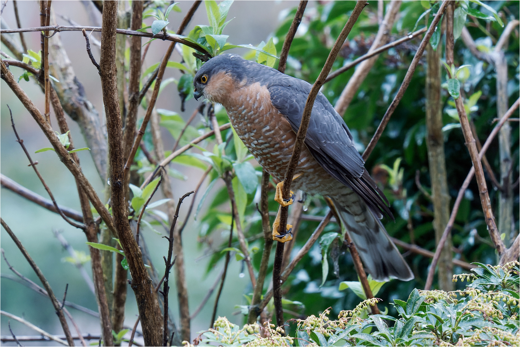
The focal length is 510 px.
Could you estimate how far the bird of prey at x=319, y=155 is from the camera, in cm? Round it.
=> Roughly 60cm.
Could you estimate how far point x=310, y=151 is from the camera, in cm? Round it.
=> Roughly 59cm.
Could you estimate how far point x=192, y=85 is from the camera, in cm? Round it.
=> Roughly 61cm.
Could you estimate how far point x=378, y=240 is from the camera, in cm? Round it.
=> Roughly 65cm.
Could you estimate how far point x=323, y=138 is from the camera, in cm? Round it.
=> Roughly 59cm.
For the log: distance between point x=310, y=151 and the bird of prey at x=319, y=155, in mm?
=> Roughly 12mm.
